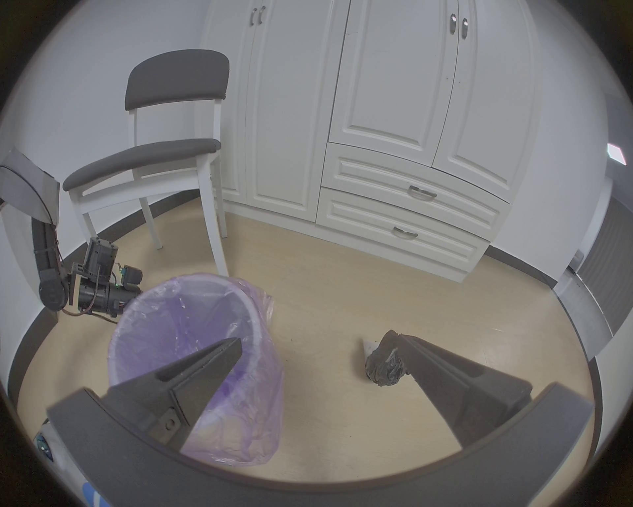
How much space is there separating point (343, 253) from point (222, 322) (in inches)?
24.89

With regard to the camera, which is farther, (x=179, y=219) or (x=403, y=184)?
(x=179, y=219)

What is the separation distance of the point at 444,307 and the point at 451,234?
0.997ft

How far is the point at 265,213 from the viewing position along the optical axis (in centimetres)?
88.7

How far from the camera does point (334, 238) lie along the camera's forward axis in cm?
83.7

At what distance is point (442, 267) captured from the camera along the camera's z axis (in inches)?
27.54

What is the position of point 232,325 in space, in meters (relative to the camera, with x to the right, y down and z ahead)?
(-0.119, 0.101, 0.217)

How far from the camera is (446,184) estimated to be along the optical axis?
513 mm

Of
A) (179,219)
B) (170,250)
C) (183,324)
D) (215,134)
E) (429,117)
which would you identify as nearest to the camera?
(183,324)

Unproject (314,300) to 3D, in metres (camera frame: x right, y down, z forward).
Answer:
(-0.007, 0.153, 0.550)

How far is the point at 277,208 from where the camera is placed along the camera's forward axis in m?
0.834

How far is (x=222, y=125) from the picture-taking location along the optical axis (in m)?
0.656

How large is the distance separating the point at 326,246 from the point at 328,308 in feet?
1.162

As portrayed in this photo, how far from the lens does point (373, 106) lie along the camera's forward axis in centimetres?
46.7

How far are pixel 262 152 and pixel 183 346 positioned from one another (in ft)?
2.547

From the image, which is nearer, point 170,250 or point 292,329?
point 292,329

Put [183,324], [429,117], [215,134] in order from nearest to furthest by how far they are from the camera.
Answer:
[183,324], [429,117], [215,134]

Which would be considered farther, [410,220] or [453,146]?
[410,220]

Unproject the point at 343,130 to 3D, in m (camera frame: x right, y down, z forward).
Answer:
(0.101, -0.454, 0.545)

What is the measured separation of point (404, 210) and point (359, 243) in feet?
0.848

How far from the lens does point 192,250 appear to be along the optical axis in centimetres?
65.5

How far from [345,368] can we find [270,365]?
0.286 metres

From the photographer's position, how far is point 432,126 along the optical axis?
43.3 centimetres
